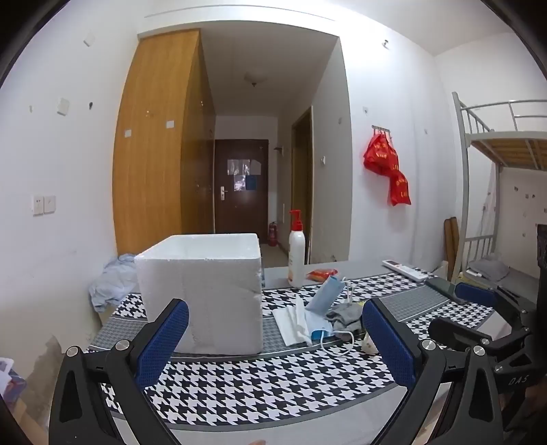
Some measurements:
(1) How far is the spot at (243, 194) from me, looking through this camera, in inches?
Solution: Around 153.6 inches.
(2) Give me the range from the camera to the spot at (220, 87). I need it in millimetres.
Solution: It's 2375 millimetres away.
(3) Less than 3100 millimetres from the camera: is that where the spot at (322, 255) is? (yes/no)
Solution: Yes.
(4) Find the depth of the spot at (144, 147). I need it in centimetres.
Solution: Maybe 122.3 centimetres.
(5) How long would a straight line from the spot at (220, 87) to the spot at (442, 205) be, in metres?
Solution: Around 3.234 metres, point to point.
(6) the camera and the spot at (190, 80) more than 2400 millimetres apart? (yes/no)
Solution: No.
